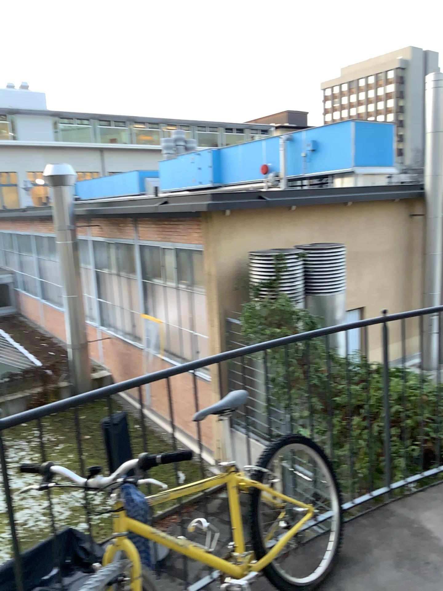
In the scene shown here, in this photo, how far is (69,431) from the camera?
165cm

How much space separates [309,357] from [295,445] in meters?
0.41

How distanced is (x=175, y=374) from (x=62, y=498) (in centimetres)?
59

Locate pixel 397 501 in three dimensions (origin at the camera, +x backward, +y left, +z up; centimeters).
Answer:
(-263, -95, -114)

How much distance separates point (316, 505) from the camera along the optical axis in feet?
7.18

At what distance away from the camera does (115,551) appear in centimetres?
152

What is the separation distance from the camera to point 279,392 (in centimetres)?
226

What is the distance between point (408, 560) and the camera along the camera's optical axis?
2.20 metres

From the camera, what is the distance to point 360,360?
251 centimetres

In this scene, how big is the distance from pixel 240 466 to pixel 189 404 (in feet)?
1.08

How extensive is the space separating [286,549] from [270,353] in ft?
2.93

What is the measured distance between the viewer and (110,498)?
1.76 metres

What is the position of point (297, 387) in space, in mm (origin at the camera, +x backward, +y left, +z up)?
(-2320, -366, -469)

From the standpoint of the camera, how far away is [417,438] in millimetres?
2791

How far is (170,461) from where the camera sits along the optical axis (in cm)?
143

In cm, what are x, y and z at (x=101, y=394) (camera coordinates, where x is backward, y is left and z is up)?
(-175, 43, -38)

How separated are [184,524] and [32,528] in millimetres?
601
